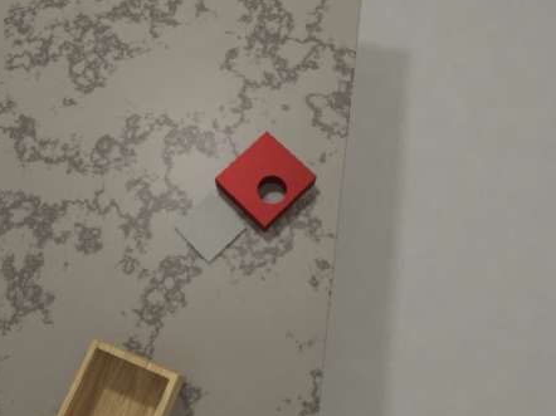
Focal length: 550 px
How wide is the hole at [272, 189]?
approx. 3.8 centimetres
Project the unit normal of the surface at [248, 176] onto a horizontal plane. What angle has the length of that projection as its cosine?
approx. 90 degrees
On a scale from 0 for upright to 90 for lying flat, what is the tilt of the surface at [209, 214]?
approx. 90 degrees
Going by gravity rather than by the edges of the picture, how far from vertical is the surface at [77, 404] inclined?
approx. 1 degree
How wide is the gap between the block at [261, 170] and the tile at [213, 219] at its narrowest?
approx. 1.1 centimetres
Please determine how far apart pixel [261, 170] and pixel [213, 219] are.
approx. 8.8 centimetres
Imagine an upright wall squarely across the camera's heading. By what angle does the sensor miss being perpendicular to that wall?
approx. 17 degrees
